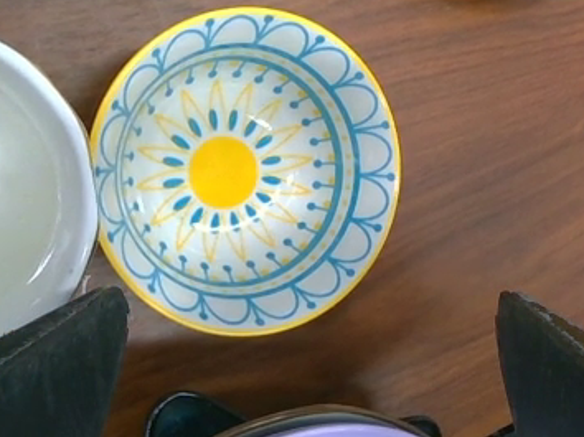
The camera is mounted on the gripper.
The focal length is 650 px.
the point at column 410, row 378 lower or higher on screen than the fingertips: lower
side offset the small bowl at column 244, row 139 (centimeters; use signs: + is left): +3
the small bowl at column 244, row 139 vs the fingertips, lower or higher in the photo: higher
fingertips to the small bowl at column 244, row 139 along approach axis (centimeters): 12
